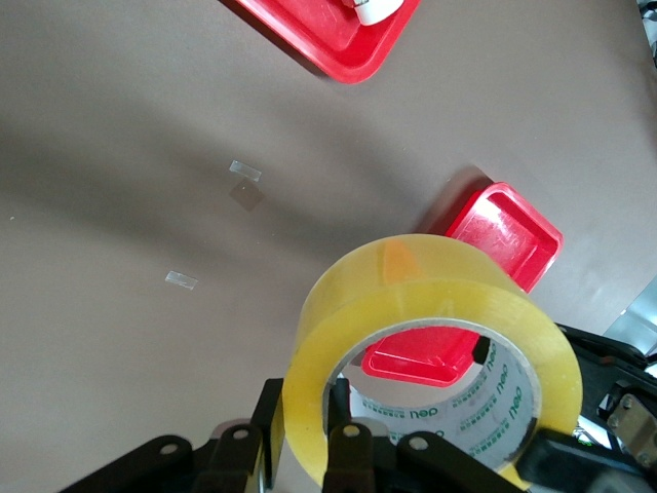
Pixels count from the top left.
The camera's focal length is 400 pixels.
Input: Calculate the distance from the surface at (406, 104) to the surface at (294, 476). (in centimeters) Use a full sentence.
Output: A straight line from the surface at (406, 104) to the surface at (294, 476) would be 63.3 centimeters long.
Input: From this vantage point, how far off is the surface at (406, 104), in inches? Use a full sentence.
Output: The camera is separated from the surface at (406, 104) by 17.0 inches.
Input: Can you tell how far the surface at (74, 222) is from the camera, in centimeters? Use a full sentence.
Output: From the lens, the surface at (74, 222) is about 34.0 centimeters away.
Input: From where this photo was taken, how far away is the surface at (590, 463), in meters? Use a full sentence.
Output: From where the picture was taken, the surface at (590, 463) is about 0.144 meters away.
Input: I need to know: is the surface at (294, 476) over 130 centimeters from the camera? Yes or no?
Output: no
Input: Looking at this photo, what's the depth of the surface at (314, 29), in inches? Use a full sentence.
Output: The z-distance from the camera to the surface at (314, 29) is 13.7 inches.
